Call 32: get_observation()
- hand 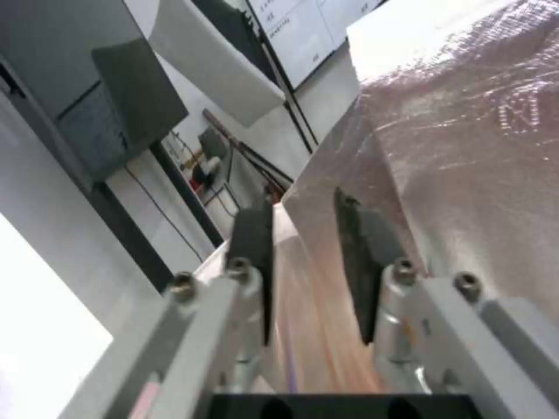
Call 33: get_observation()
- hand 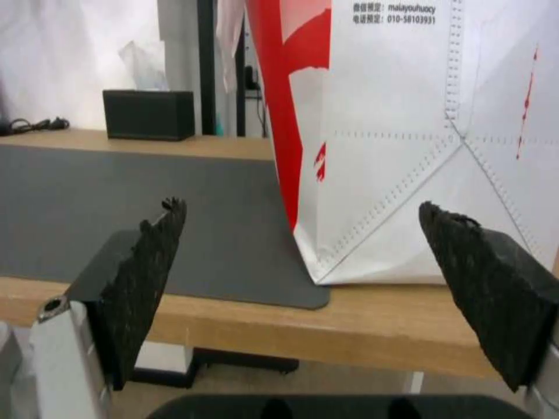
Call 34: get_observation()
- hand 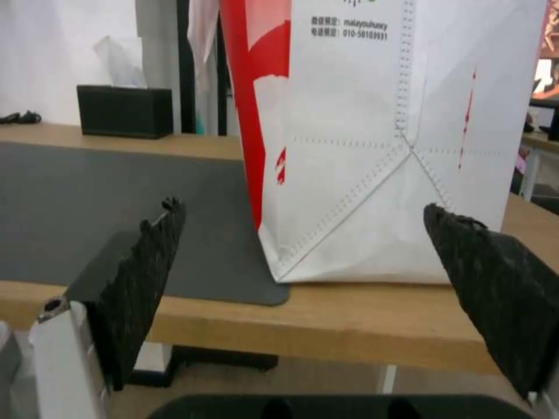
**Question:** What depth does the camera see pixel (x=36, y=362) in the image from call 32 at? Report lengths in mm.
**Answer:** 676mm.

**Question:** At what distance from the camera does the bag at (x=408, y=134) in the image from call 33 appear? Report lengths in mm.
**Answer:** 214mm.

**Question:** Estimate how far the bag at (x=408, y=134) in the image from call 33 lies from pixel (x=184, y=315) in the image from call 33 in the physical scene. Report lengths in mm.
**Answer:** 202mm.

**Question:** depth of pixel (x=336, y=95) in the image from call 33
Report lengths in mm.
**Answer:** 217mm.

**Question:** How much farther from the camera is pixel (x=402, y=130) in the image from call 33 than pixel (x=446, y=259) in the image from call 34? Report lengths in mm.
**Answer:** 108mm.

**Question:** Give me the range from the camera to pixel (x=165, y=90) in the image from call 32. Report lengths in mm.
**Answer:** 1196mm.

